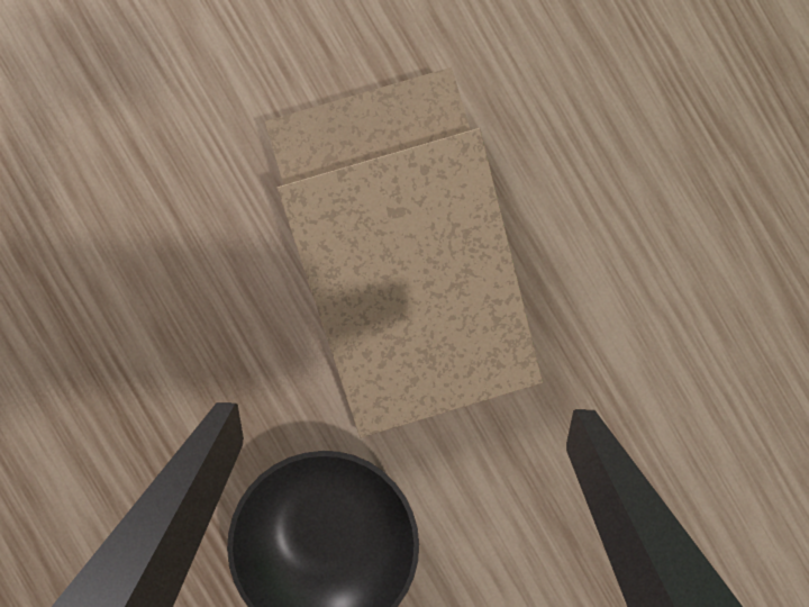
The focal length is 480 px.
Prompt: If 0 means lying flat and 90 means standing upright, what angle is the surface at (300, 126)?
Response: 0 deg

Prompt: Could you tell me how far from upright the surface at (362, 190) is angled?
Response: 79 deg

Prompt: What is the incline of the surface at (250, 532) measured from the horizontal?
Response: 56 deg

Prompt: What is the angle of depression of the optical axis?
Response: 89 deg

